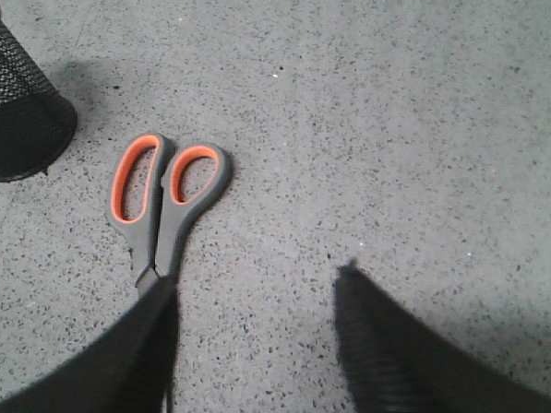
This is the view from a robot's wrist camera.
Relative to my fingers, the scissors near <166, 201> is on my left.
The approach-axis offset between the TCP and the scissors near <166, 201> is 0.16 m.
